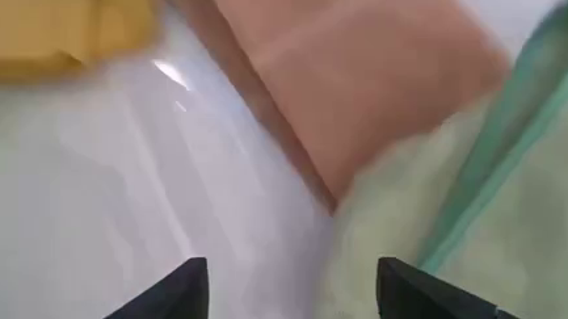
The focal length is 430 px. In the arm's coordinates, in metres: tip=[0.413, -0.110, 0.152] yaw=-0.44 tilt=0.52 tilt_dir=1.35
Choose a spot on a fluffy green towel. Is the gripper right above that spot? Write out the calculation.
Fluffy green towel: pixel (566, 221)
Going straight down, the gripper lands at: (303, 268)
Gap right in the picture ≈ 0.156 m
Gap up in the picture ≈ 0.028 m
Picture right, in the arm's axes = (cos(yaw), sin(yaw)) = (cos(-0.44), sin(-0.44)) = (0.905, -0.426)
Picture up, in the arm's axes = (-sin(yaw), cos(yaw)) = (0.426, 0.905)
Move = gap right × picture right + gap up × picture up = 0.156 × (0.905, -0.426) + 0.028 × (0.426, 0.905) = (0.153, -0.041) m
Goal = tip + move = (0.413, -0.110) + (0.153, -0.041) = (0.566, -0.151) m
Length of the move = √(0.153² + (-0.041)²) = 0.158 m
Lined up (within 0.02 m)? 0.158 ≥ 0.02, so no
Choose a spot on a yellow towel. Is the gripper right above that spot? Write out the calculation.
Yellow towel: pixel (63, 15)
Going straight down, the gripper lands at: (303, 268)
Gap right in the picture ≈ -0.156 m
Gap up in the picture ≈ 0.167 m
Picture right, in the arm's axes = (cos(yaw), sin(yaw)) = (cos(-0.44), sin(-0.44)) = (0.905, -0.426)
Picture up, in the arm's axes = (-sin(yaw), cos(yaw)) = (0.426, 0.905)
Move = gap right × picture right + gap up × picture up = -0.156 × (0.905, -0.426) + 0.167 × (0.426, 0.905) = (-0.070, 0.218) m
Goal = tip + move = (0.413, -0.110) + (-0.070, 0.218) = (0.343, 0.108) m
Length of the move = √((-0.070)² + 0.218²) = 0.229 m
Lined up (within 0.02 m)? 0.229 ≥ 0.02, so no
